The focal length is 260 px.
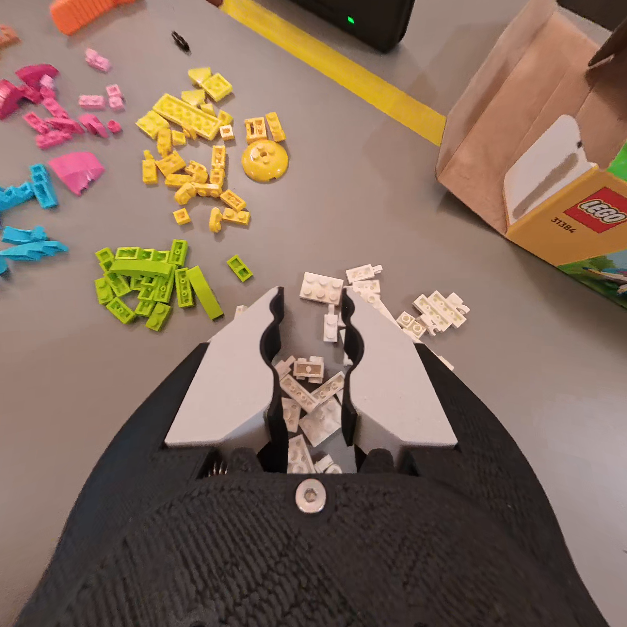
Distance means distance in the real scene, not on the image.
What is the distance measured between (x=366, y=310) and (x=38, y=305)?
0.635 feet

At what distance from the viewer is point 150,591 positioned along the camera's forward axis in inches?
1.56

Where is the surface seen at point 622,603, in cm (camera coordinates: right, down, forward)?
(15.1, 14.2, 12.8)

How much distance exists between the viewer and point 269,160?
17.5 centimetres

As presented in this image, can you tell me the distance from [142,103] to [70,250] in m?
0.119

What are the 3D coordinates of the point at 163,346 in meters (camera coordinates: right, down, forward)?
(-0.088, 0.020, 0.154)

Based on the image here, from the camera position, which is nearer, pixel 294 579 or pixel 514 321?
pixel 294 579

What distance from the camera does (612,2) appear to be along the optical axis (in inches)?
44.82

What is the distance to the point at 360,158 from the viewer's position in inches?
7.21

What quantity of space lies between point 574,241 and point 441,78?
0.157m

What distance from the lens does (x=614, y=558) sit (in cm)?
13.3

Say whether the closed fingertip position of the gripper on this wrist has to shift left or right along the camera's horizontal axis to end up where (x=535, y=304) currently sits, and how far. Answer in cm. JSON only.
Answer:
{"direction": "right", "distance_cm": 13.6}

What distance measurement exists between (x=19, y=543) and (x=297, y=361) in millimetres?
165

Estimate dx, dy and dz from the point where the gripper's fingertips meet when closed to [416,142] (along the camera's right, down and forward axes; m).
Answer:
(0.074, -0.107, 0.033)

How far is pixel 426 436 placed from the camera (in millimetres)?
64

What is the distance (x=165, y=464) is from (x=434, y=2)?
1.167 feet

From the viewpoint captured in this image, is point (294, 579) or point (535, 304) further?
point (535, 304)

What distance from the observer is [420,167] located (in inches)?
7.17

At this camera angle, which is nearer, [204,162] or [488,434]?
[488,434]

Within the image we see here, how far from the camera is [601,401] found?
14.9cm

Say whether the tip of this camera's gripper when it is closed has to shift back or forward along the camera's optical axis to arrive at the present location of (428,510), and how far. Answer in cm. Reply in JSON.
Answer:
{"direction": "back", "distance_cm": 10.5}

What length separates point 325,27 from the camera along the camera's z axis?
209mm

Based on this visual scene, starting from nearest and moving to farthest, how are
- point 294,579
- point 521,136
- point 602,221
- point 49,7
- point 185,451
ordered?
point 294,579 → point 185,451 → point 602,221 → point 521,136 → point 49,7

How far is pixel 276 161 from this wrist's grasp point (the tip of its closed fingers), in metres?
0.094

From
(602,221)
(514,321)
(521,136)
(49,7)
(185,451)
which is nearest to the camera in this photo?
(185,451)

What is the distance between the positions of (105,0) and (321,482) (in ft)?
1.167

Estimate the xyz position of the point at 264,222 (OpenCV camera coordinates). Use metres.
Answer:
(-0.032, -0.059, 0.172)
